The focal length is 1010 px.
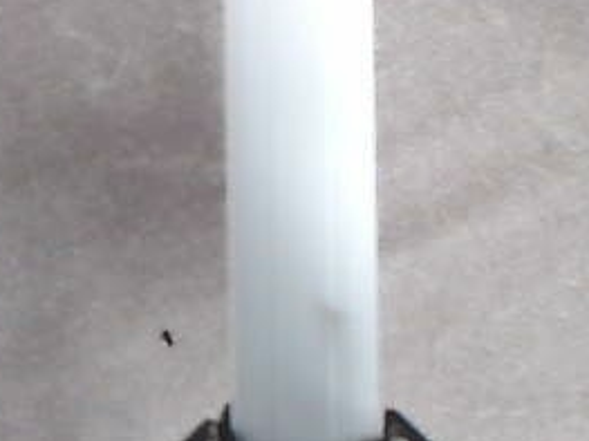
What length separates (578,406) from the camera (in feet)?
1.008

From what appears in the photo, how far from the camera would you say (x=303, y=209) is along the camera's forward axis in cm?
11.4

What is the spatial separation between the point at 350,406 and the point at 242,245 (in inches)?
0.87

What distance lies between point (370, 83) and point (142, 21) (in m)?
0.229

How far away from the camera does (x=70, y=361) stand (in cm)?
29.8

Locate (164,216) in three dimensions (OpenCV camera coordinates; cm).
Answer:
(-4.0, -0.1, 31.4)

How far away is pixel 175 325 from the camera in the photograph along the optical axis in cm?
30.4

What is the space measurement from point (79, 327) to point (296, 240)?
0.200m

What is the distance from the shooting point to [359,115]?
0.116 m

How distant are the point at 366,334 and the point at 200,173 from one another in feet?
0.684

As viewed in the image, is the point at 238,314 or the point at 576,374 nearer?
the point at 238,314

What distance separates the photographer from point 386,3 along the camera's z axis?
34.4 centimetres

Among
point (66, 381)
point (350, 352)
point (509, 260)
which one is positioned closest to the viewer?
point (350, 352)

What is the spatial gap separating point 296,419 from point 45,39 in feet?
0.799

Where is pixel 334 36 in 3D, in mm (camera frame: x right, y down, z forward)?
(5, -21, 115)

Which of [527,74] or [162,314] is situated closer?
[162,314]

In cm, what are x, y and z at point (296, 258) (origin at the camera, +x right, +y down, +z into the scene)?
(0.0, 0.4, 11.4)

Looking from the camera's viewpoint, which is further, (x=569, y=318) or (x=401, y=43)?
(x=401, y=43)

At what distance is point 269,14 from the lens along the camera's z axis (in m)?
0.115

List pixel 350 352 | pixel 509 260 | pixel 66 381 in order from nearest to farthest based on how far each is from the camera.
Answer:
pixel 350 352
pixel 66 381
pixel 509 260

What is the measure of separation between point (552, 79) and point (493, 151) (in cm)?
3.4

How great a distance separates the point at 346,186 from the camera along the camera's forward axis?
0.378ft

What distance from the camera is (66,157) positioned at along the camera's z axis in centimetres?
31.7
